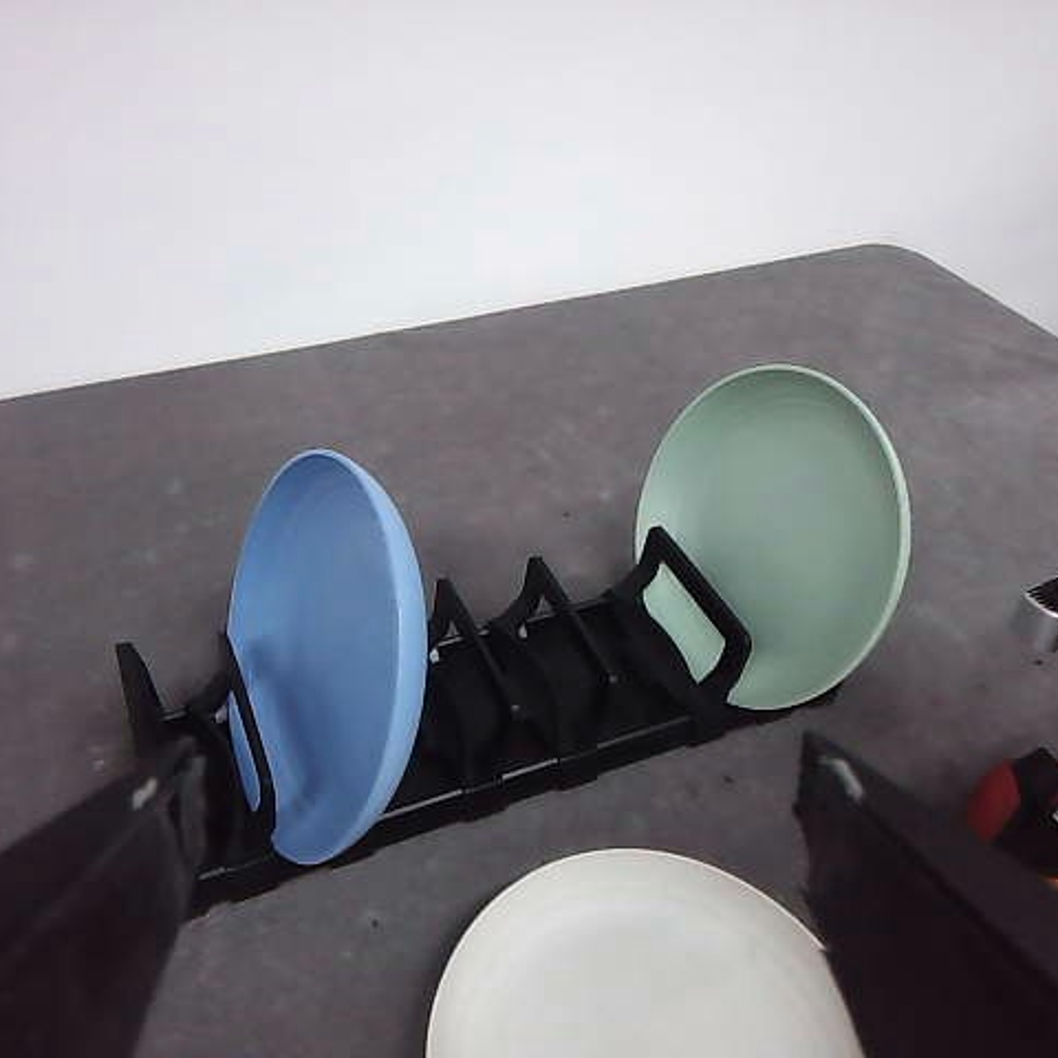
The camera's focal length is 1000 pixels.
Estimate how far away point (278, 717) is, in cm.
54.2
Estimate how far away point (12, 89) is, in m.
0.662
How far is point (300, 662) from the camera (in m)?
0.538
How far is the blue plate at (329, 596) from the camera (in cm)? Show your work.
Physical span ~ 19.0 cm
Edges: (293, 459), (372, 823)
Span in pixels = sqrt((372 - 293)**2 + (823 - 459)**2) = 372 px
Depth = focal length * physical span / span in pixels = 1000 * 19.0 / 372 = 51.1 cm
